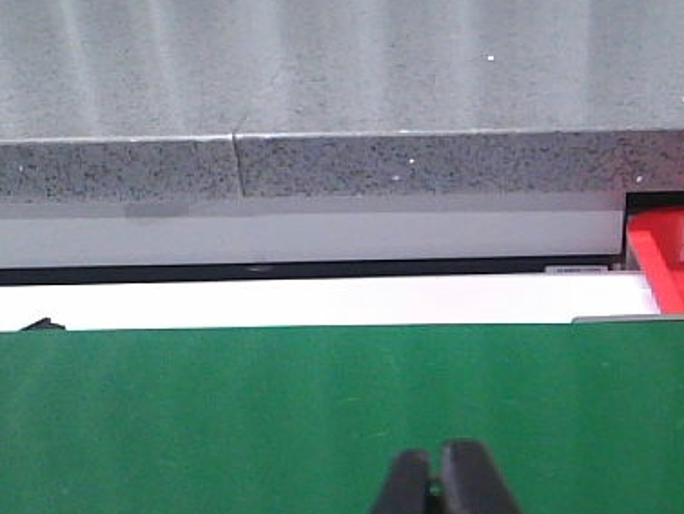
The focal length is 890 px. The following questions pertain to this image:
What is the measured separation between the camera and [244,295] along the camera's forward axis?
54.3 centimetres

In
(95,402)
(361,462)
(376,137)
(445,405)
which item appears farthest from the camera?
(376,137)

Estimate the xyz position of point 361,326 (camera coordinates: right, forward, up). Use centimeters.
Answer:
(0.8, 36.2, -2.8)

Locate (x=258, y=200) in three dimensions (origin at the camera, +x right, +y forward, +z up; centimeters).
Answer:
(-4.8, 53.2, 3.3)

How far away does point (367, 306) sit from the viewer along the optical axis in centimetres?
52.0

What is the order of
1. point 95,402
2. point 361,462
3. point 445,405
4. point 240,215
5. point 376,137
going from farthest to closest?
point 240,215, point 376,137, point 95,402, point 445,405, point 361,462

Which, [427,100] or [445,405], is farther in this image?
[427,100]

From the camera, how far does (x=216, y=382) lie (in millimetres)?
336

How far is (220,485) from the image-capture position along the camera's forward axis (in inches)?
11.17

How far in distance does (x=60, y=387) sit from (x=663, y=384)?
0.219 meters

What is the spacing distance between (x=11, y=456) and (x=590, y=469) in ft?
0.620

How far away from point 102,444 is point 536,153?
28.8cm

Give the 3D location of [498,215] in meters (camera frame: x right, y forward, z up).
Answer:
(0.093, 0.524, 0.025)

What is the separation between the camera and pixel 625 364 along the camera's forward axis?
0.321 metres

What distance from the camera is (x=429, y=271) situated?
549 mm

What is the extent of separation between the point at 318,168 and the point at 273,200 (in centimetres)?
3.8

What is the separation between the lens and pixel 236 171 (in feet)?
1.697

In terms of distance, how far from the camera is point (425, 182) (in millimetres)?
508

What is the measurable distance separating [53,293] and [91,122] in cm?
10.6

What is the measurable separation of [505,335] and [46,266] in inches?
13.33

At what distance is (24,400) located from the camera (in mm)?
337

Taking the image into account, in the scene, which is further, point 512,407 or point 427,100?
point 427,100

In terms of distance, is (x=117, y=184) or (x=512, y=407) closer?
(x=512, y=407)
